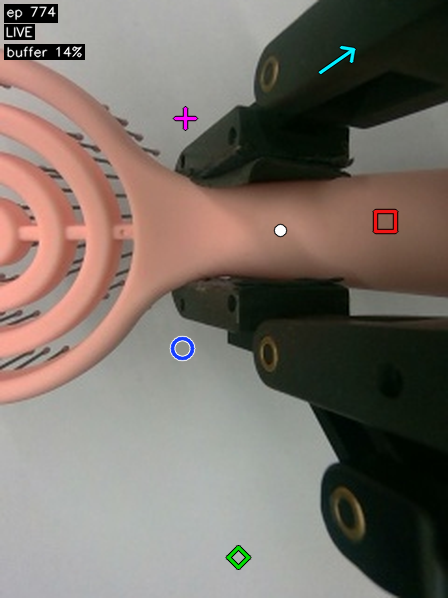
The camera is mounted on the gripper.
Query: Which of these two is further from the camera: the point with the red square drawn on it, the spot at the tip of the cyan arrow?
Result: point with the red square drawn on it
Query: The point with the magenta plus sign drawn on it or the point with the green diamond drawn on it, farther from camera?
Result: point with the green diamond drawn on it
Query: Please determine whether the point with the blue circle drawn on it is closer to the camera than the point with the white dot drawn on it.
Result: no
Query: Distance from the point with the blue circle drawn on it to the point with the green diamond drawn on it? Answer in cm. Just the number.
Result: 8.4
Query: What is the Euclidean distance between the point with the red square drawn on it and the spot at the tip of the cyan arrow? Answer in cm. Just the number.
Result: 3.4
